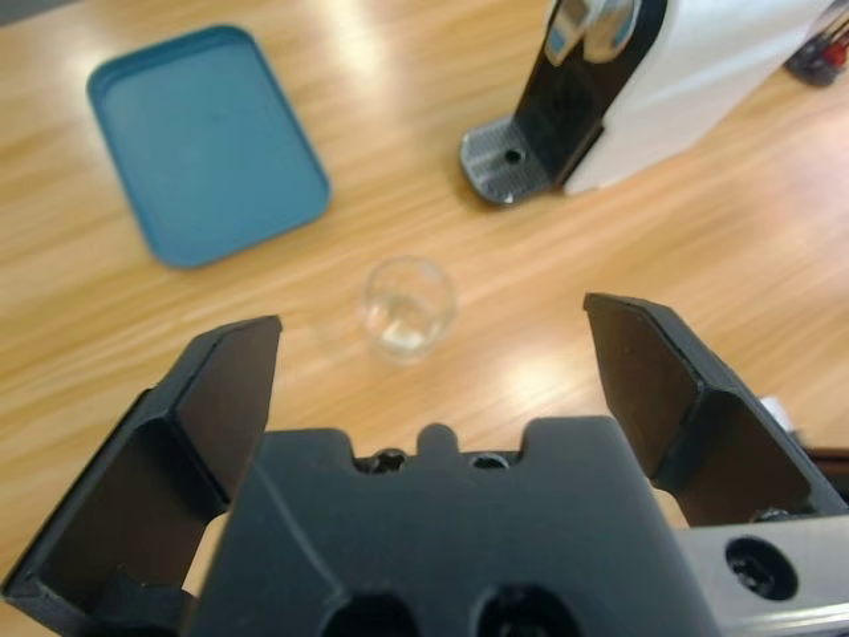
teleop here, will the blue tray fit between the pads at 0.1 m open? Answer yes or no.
No.

